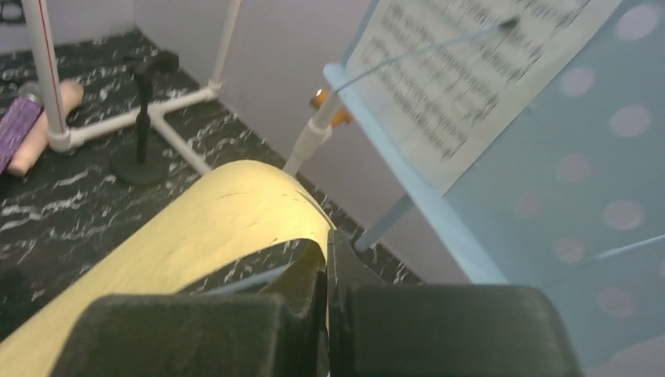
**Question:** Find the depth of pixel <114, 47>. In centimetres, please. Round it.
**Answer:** Close to 88 centimetres.

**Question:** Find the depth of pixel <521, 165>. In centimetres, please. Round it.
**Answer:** Close to 27 centimetres.

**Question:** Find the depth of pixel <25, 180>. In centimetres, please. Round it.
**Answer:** Close to 60 centimetres.

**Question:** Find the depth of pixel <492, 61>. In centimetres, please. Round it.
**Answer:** Close to 28 centimetres.

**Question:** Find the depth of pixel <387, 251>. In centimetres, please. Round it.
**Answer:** Close to 89 centimetres.

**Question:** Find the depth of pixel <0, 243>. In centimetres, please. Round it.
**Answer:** Close to 53 centimetres.

